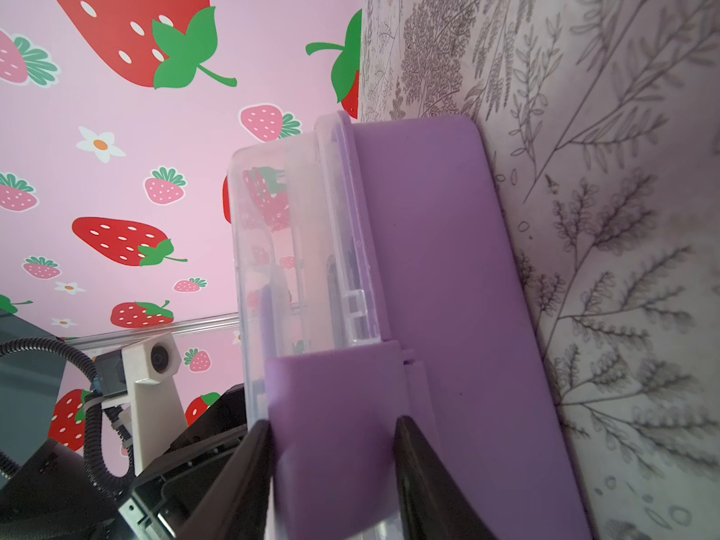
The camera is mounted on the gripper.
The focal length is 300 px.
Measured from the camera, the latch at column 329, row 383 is 9.1 cm away.
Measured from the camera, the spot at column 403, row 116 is 26.0 cm away.
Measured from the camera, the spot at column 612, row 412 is 11.0 cm away.
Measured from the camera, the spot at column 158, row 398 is 21.2 cm away.
